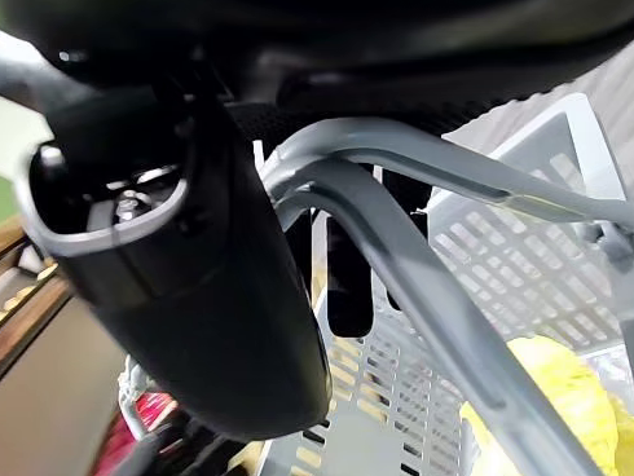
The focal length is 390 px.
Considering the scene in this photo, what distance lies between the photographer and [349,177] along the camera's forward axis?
0.247 feet

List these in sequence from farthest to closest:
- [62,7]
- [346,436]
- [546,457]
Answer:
[346,436], [546,457], [62,7]

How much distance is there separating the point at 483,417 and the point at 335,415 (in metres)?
0.264

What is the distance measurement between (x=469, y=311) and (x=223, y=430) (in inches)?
2.07

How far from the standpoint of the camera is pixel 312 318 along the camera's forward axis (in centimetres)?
7.1

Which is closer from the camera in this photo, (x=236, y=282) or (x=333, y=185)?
(x=236, y=282)

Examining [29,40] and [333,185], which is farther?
[333,185]

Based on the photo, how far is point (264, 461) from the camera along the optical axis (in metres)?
0.259

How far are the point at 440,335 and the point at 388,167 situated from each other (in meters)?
0.035

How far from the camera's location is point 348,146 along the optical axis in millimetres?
75

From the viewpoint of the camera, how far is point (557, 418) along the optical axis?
6.9 cm

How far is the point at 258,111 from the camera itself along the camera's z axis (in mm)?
69

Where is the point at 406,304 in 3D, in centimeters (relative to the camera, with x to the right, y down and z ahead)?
(1.7, 1.3, 7.3)

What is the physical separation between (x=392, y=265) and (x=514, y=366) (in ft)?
0.094

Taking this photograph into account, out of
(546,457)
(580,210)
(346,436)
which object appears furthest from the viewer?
(346,436)

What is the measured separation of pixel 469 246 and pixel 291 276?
0.287 meters

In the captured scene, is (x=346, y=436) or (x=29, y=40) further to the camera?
(x=346, y=436)

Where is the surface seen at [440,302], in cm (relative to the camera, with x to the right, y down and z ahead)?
(2.3, 1.2, 7.1)

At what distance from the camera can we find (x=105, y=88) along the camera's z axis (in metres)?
0.052

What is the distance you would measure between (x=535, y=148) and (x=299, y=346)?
254 millimetres

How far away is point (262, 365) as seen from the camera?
64 millimetres

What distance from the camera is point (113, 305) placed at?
5.1 cm

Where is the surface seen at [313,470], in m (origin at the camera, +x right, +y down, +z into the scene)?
(-0.002, 0.169, 0.276)
